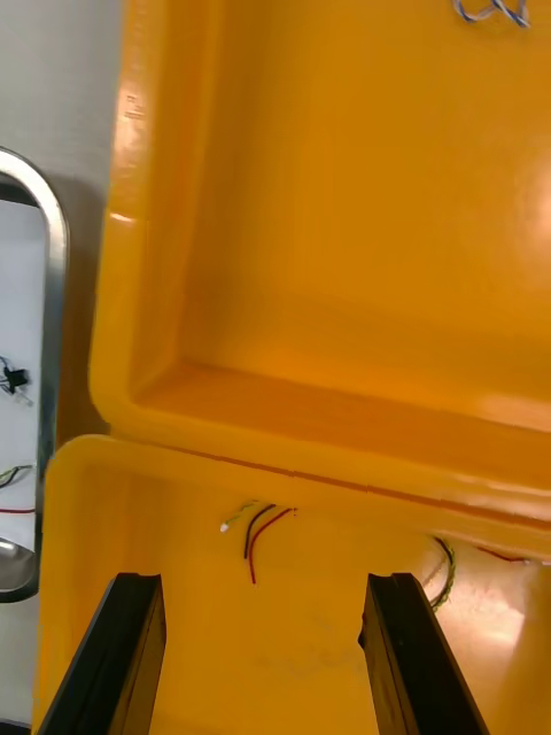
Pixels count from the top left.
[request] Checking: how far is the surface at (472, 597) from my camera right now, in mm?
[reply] The surface at (472, 597) appears at a camera distance of 279 millimeters.
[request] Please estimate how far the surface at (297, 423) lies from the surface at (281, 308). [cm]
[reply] The straight-line distance between the surface at (297, 423) and the surface at (281, 308) is 6.7 centimeters.
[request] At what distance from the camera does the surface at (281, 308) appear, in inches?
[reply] The z-distance from the camera to the surface at (281, 308) is 9.6 inches.
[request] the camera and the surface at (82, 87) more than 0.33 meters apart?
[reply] No
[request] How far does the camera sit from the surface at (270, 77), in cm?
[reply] The z-distance from the camera to the surface at (270, 77) is 21.4 centimeters.
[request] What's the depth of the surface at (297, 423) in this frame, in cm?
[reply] Measured from the camera, the surface at (297, 423) is 20.8 centimeters away.
